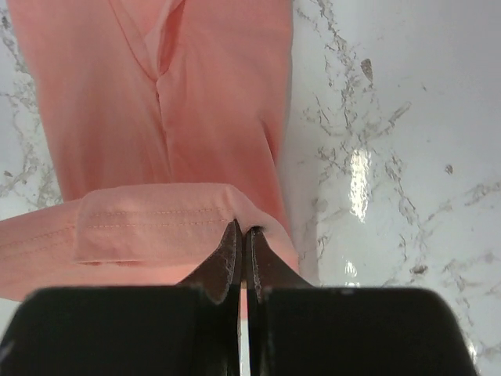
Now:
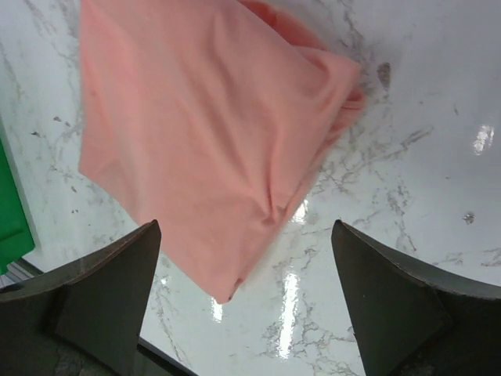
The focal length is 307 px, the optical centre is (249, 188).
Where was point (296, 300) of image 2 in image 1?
hidden
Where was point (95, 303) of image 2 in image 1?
on the gripper
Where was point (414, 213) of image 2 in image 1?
[408, 176]
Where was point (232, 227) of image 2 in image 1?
hidden
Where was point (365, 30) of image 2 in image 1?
[346, 35]
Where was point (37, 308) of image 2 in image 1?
on the gripper
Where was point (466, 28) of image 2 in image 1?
[420, 28]
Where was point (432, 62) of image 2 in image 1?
[401, 54]
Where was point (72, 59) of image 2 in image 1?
[21, 96]
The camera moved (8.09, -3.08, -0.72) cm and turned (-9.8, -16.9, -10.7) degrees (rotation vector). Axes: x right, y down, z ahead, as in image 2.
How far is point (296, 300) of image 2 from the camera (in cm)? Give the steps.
Match in image 1: hidden, so can't triangulate
Estimated depth ~ 26.3 cm
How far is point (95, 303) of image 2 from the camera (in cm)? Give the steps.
Match in image 1: it moves with the camera, so can't triangulate
Estimated depth ~ 8.8 cm
